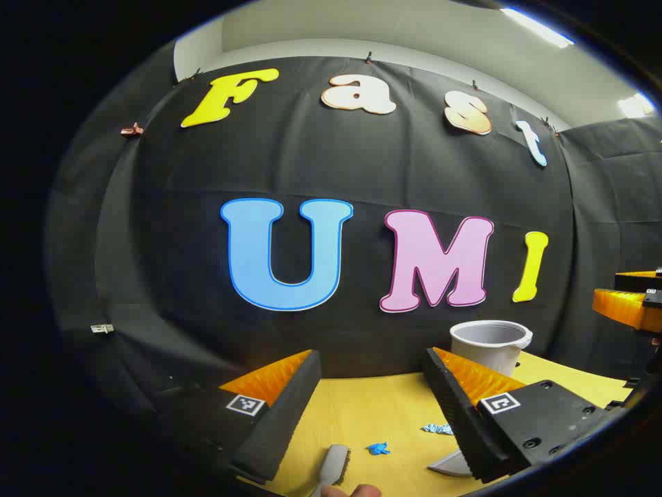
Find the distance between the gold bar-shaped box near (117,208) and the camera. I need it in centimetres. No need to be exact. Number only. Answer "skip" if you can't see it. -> skip
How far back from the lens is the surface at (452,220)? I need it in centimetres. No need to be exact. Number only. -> 59
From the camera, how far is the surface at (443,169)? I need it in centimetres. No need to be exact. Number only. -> 59
